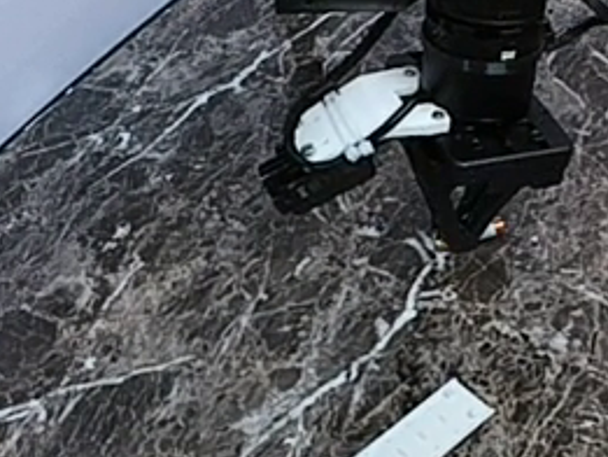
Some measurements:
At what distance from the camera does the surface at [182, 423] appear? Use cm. 40.5 cm.
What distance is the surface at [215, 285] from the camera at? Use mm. 474 mm.
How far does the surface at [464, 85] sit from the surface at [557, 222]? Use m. 0.144 m.
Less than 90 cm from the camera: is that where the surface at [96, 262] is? Yes.
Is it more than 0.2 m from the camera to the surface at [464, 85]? Yes.
